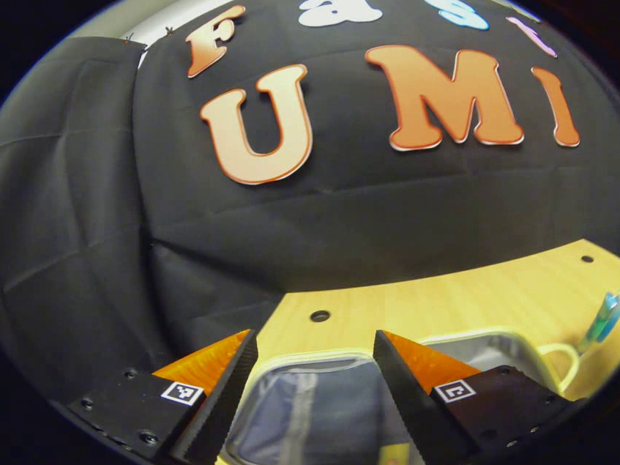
distance camera to the surface at column 344, row 66:
0.433 m
nearest pick (the surface at column 353, row 356, the surface at column 239, row 208):
the surface at column 353, row 356
Euclidean the surface at column 303, row 94–the surface at column 236, row 222:
0.445 m
the surface at column 303, row 94 camera distance:
0.484 m
